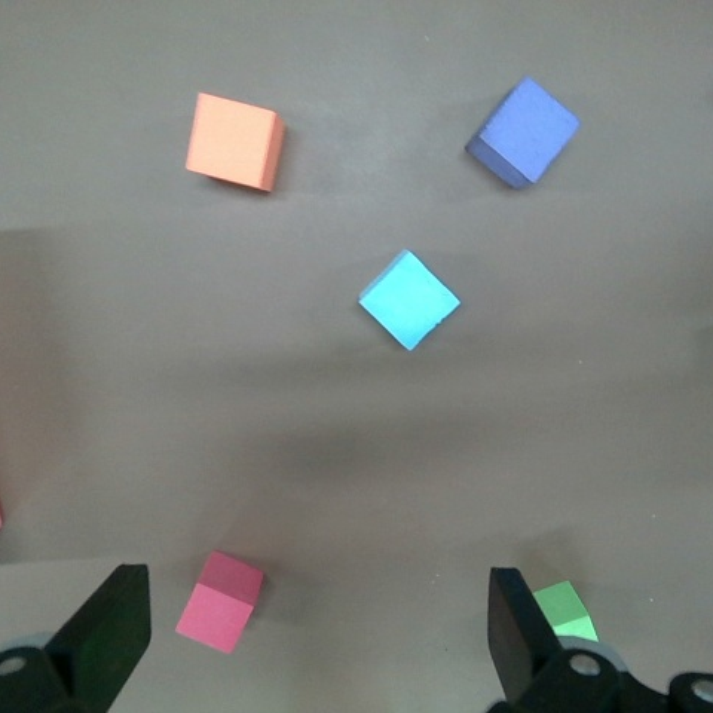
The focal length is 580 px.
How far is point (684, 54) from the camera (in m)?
0.495
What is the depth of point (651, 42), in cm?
49.2
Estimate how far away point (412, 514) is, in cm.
58.8
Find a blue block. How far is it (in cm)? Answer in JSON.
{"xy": [529, 127], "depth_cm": 44.9}
